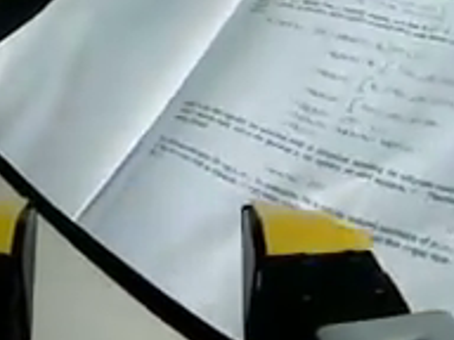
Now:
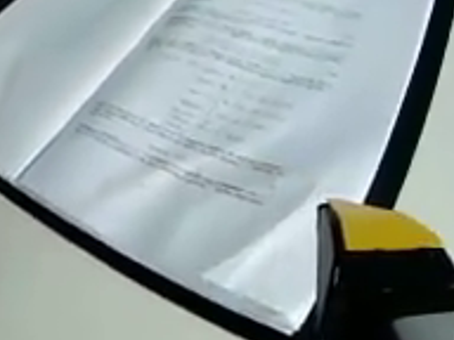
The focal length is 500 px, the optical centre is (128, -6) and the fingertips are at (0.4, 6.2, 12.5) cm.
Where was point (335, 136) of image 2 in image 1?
out of view
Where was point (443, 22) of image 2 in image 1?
out of view
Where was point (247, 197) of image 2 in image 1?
[424, 250]
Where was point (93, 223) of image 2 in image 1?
[183, 286]
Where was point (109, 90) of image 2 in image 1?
[203, 82]
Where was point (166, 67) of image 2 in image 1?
[283, 39]
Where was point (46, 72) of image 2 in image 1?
[119, 58]
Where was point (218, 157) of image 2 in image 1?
[373, 179]
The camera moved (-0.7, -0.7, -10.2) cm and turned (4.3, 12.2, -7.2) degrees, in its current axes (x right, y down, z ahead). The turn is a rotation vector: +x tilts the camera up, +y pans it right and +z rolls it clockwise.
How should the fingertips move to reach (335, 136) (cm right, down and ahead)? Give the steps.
In image 1: out of view, so can't triangulate
Depth by eye ≈ 23.6 cm
Right of the camera ≈ 10.7 cm
Down from the camera ≈ 7.4 cm
From the fingertips = (right, down, depth) - fingertips = (10.7, 7.4, 23.6) - (0.4, 6.2, 12.5) = (10.3, 1.2, 11.1) cm
Between the fingers? no
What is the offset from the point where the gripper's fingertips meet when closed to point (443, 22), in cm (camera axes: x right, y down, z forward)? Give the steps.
In image 1: out of view, so can't triangulate
Depth by eye ≈ 27.7 cm
Right of the camera ≈ 20.3 cm
Down from the camera ≈ 1.8 cm
From the fingertips = (right, down, depth) - fingertips = (20.3, 1.8, 27.7) - (0.4, 6.2, 12.5) = (19.9, -4.4, 15.2) cm
Between the fingers? no
